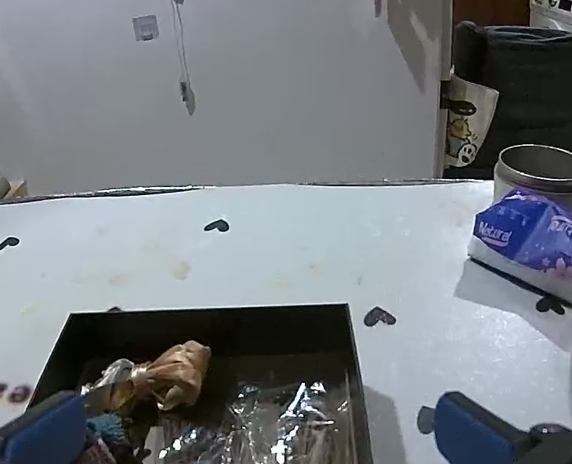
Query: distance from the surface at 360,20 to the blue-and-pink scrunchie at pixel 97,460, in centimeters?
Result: 108.7 cm
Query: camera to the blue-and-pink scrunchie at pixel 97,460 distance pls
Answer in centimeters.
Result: 26.8 cm
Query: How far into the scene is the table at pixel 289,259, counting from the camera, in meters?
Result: 0.534 m
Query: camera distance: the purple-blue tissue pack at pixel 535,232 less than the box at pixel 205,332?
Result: nope
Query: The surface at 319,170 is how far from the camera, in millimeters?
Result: 1313 mm
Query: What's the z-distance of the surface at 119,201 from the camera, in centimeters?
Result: 66.7 cm
